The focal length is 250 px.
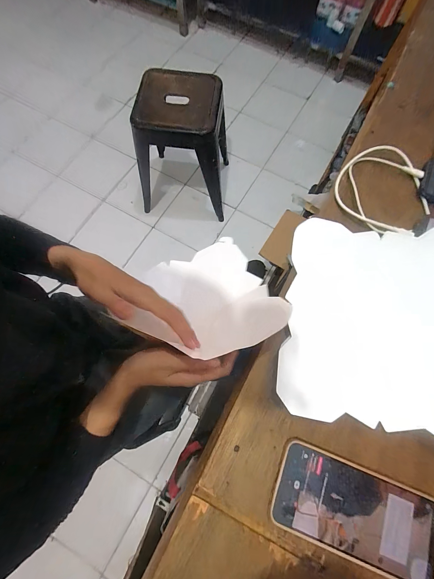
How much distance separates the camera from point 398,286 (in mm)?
334

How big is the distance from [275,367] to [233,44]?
1.946 meters

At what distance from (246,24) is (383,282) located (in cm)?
176.6

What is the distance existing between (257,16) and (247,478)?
199.4 cm

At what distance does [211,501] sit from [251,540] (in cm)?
5.4

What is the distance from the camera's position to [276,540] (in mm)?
249

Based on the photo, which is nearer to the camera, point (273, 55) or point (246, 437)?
point (246, 437)

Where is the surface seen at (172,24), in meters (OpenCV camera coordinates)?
(-0.267, -1.586, 1.542)

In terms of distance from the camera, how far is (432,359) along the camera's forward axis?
29.7 cm

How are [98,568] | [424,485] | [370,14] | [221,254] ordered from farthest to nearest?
[370,14] > [98,568] > [221,254] > [424,485]

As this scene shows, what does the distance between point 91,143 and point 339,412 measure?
5.358 feet

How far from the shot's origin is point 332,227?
1.160 feet

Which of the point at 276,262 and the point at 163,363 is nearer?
the point at 163,363

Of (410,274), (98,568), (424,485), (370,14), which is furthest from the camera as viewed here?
(370,14)

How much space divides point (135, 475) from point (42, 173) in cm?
141.2

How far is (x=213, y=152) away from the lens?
891 millimetres

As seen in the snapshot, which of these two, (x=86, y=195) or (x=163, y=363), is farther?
(x=86, y=195)

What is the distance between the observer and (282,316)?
0.289 meters

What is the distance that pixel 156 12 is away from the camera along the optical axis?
60.31 inches

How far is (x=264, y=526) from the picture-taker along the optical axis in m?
0.253

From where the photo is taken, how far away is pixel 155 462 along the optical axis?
2.998 feet

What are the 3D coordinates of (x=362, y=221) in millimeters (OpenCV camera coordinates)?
(202, -94, 353)

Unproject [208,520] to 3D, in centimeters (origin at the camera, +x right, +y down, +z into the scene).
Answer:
(-0.9, 23.7, 25.3)
